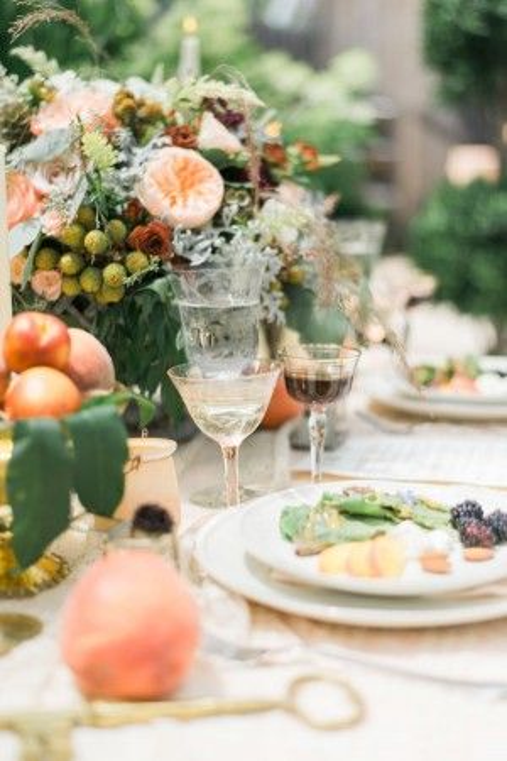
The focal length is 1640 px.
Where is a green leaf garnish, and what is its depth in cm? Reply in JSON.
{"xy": [38, 487], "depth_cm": 105.3}
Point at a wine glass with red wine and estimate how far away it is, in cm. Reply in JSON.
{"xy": [318, 386], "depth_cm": 138.7}
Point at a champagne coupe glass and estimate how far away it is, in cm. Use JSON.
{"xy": [227, 408], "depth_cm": 130.3}
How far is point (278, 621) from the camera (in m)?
1.135
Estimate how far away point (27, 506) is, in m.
1.058
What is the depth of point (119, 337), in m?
1.519
